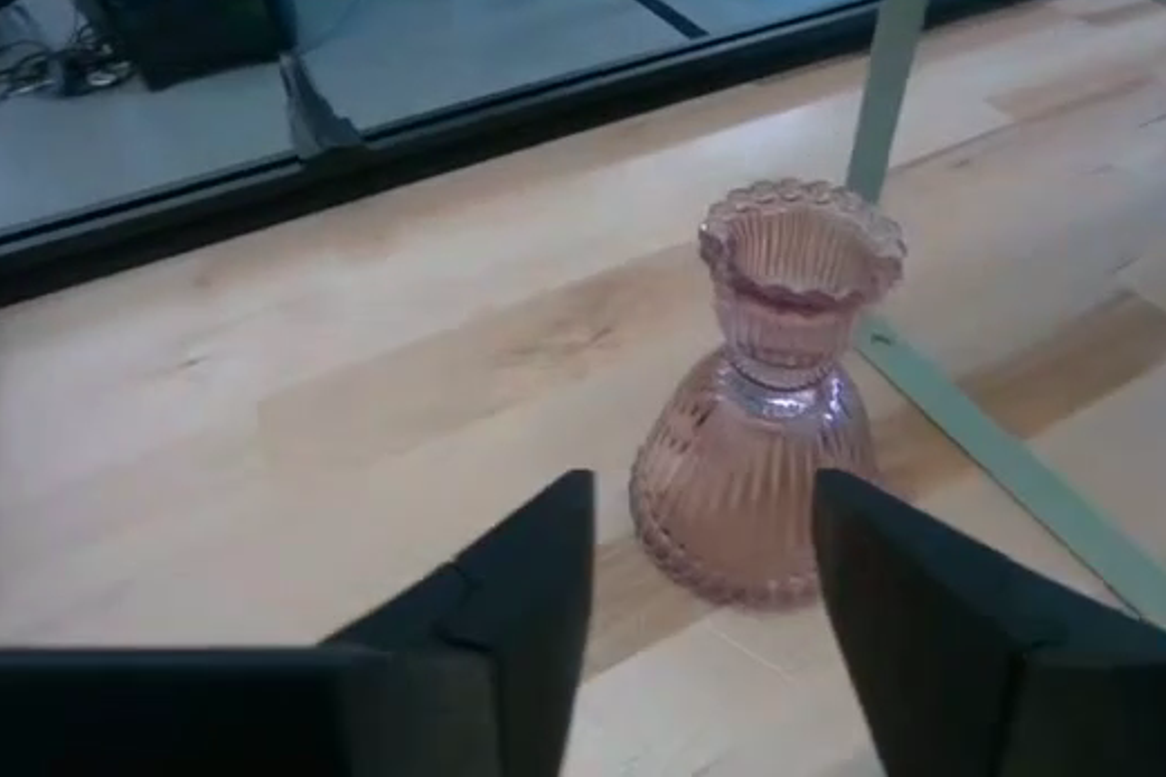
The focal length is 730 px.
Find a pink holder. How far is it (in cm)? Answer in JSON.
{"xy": [766, 408], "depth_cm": 17.0}
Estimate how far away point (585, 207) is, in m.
0.310
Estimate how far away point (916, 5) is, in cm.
19.0
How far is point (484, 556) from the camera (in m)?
0.076
